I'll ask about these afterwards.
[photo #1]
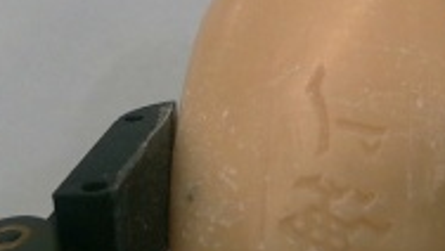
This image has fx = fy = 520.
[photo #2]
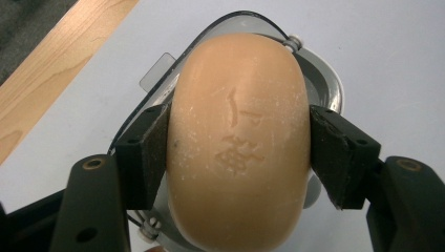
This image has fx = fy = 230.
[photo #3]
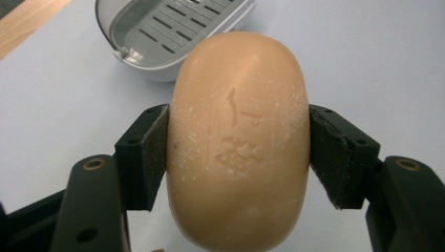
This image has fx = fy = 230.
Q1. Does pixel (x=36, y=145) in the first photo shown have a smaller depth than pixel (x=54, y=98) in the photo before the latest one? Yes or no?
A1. yes

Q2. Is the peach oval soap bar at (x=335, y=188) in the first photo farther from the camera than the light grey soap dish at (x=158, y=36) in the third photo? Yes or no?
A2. no

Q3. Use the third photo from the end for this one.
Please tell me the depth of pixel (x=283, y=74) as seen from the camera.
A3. 3.4 inches

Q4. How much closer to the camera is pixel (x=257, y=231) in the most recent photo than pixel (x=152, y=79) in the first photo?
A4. 2.7 inches

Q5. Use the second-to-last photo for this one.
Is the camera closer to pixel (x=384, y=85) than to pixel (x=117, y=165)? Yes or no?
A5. no

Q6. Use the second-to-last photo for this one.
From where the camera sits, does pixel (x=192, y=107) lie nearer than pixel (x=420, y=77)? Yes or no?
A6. yes

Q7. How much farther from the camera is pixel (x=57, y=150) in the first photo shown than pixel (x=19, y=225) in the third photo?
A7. 3.4 inches

